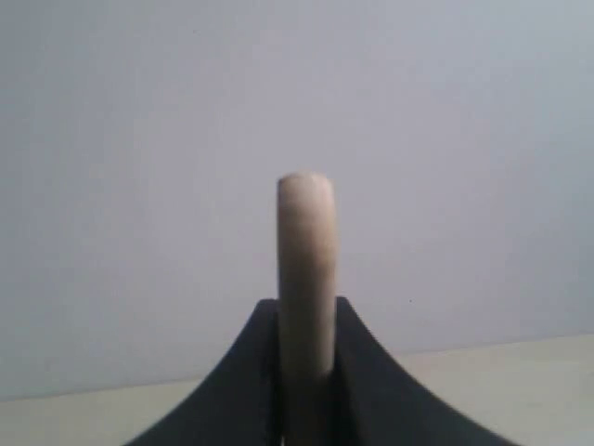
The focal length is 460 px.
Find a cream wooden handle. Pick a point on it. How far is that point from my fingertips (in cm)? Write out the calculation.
Where the fingertips would meet: at (301, 334), depth: about 12.0 cm
Cream wooden handle: at (306, 242), depth: about 8.1 cm
Forward = object depth - fingertip depth = 8.1 - 12.0 = -3.9 cm
Right of the fingertips: about 0.0 cm
Down from the fingertips: about -2.7 cm
Distance = sqrt(forward^2 + right^2 + down^2) = sqrt((-3.9)^2 + 0.0^2 + (-2.7)^2) = 4.7 cm
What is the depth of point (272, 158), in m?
0.516
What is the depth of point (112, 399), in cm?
56.7
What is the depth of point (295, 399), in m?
0.087
